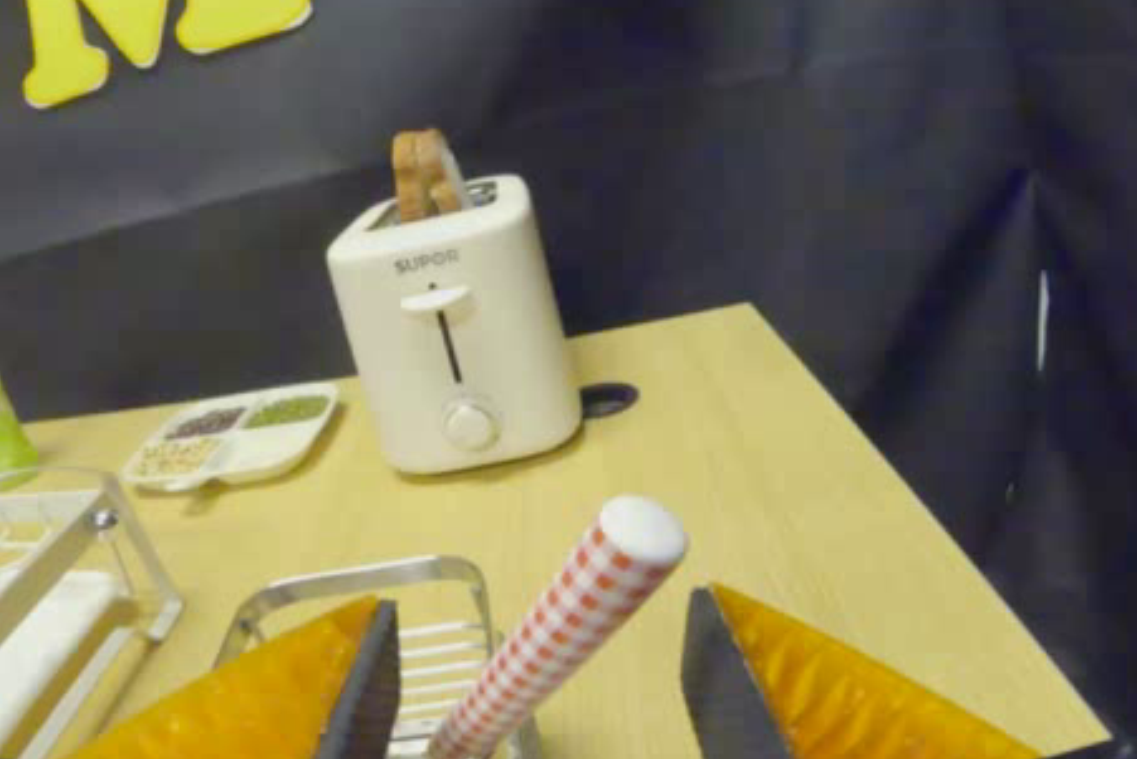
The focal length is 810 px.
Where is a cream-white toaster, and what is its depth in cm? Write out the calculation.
Position in the image: (437, 278)
Endpoints: (354, 353), (555, 303)
Size in pixels = sqrt((555 - 354)^2 + (353 - 303)^2) = 207 px
Physical size: about 11.7 cm
Depth = focal length * physical size / size in pixels = 810 * 11.7 / 207 = 45.8 cm
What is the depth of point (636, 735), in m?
0.222
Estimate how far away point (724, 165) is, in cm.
69.5
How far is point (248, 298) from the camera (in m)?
0.749
